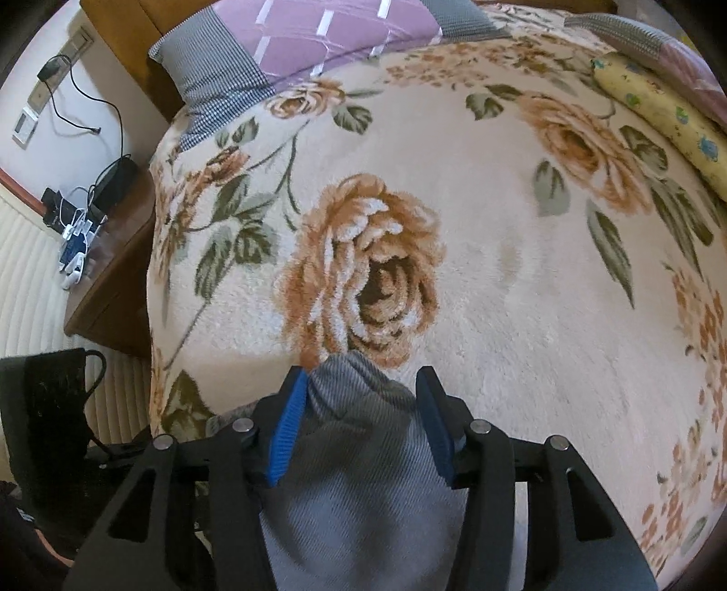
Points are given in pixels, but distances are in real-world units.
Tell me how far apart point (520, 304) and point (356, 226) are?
127mm

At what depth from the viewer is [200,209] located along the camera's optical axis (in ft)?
0.842

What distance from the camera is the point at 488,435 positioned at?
7.0cm

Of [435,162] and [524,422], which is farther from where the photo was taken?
[435,162]

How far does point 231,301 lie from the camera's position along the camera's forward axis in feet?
0.659

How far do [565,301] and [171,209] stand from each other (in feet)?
1.342

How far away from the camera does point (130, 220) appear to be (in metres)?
0.449

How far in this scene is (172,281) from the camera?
0.235m

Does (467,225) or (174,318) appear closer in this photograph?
(467,225)

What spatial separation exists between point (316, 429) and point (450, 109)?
0.313m

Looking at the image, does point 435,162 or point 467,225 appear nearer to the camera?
point 467,225

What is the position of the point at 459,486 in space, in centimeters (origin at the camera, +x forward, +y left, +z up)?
(6.4, -2.9, -5.4)

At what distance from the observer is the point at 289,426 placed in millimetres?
88

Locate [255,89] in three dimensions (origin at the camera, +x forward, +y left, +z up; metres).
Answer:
(0.309, 0.158, 0.314)

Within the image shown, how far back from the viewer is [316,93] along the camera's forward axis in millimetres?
310

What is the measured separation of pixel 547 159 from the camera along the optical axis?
0.186 m

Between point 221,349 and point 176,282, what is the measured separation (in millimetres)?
104
